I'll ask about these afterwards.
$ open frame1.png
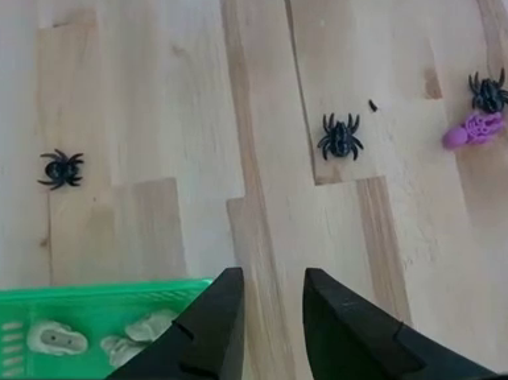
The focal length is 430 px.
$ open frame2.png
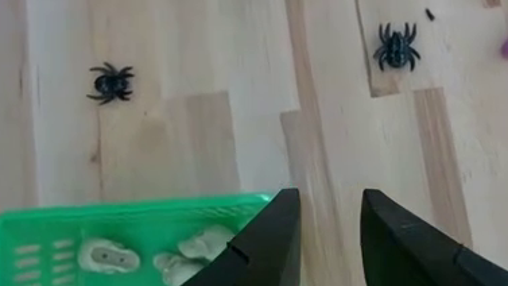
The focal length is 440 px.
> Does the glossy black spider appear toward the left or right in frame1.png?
left
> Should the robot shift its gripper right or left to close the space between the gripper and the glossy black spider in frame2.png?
right
